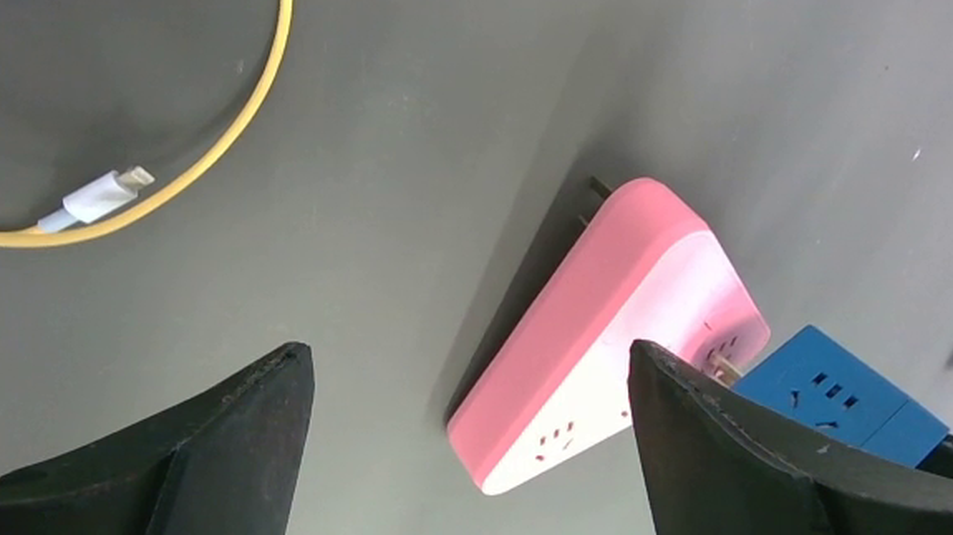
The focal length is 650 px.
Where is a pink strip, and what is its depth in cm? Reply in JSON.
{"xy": [589, 338], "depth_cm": 21.5}
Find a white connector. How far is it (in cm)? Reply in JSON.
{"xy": [100, 194], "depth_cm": 15.5}
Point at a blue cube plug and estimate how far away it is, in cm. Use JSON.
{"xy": [837, 398], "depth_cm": 23.2}
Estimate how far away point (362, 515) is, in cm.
27.4
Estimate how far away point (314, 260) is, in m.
0.201
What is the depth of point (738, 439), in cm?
8.9
